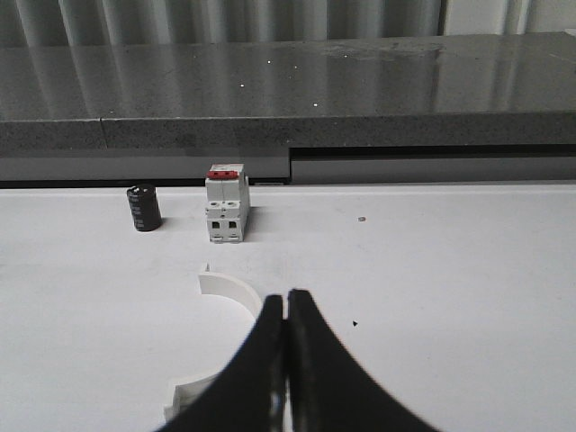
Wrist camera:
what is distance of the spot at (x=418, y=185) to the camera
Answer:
roughly 57 cm
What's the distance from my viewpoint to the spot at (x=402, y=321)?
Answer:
roughly 36 cm
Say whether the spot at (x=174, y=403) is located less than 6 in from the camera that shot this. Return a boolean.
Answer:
false
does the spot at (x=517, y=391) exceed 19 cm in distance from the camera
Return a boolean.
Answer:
true
